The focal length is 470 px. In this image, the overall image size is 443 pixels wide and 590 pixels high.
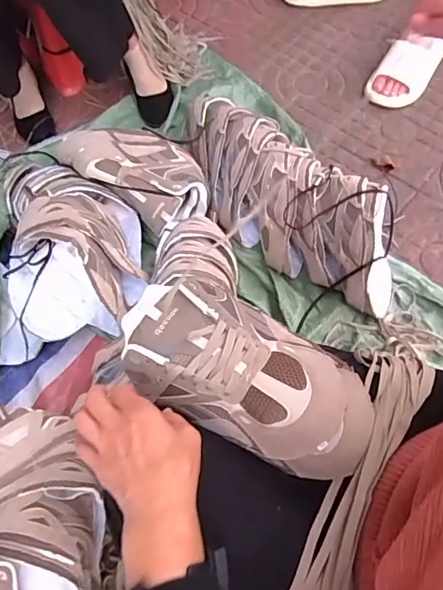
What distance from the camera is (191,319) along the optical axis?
46.2 centimetres

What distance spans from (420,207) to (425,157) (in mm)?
135

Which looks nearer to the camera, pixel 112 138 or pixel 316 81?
pixel 112 138

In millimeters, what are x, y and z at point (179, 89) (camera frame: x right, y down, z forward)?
(-100, -485, 1099)

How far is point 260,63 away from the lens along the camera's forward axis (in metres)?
1.20

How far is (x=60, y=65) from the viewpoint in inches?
42.68

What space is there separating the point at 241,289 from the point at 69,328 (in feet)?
1.04

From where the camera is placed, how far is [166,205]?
85.7 cm

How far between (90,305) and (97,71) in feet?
1.59

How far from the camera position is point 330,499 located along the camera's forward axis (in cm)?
41.5

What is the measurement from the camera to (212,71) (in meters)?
1.13

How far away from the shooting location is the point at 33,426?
0.67 m

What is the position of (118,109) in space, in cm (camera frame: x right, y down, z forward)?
(-24.0, -43.5, 108.9)

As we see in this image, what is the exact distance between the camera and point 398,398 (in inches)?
16.97

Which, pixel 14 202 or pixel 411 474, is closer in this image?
pixel 411 474

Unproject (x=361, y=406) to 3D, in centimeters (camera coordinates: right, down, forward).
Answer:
(12.6, 10.0, 42.0)

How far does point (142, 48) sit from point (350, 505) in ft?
3.18

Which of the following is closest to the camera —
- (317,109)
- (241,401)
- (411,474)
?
(411,474)

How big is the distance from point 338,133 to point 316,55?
10.13 inches

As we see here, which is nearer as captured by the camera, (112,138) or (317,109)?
(112,138)

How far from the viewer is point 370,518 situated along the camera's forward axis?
0.39 m

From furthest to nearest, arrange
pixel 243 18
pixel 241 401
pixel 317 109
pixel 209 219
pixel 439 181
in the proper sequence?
pixel 243 18 > pixel 317 109 > pixel 439 181 > pixel 209 219 > pixel 241 401

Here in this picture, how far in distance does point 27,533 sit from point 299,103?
103.1cm
